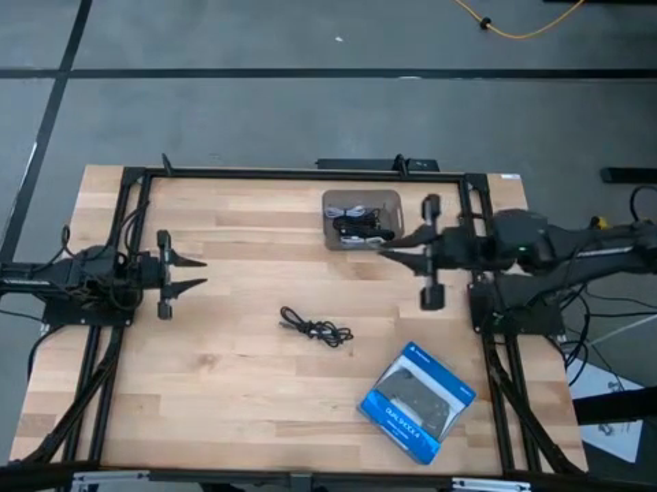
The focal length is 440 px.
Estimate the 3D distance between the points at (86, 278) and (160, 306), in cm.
15.1
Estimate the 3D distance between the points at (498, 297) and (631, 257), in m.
0.24
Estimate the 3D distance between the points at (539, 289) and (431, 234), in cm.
35.3
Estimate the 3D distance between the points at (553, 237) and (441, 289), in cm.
20.2
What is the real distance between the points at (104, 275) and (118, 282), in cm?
6.6
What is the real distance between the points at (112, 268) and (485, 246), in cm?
64.3
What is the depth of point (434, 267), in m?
0.68
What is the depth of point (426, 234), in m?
0.69
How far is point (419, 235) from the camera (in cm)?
68.5
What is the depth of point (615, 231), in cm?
69.4
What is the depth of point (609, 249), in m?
0.68
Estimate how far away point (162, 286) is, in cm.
88.9
